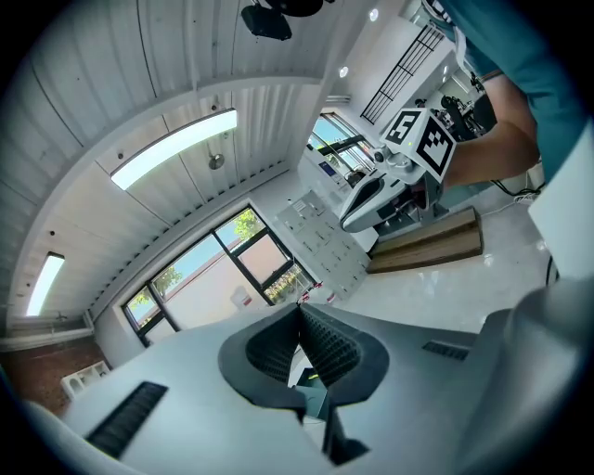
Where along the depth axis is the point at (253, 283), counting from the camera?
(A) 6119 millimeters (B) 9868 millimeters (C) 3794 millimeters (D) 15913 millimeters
C

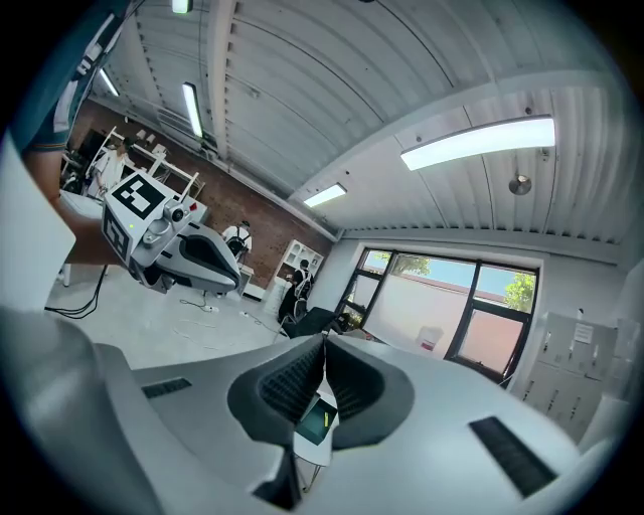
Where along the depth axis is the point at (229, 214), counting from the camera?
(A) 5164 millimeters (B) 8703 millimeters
A

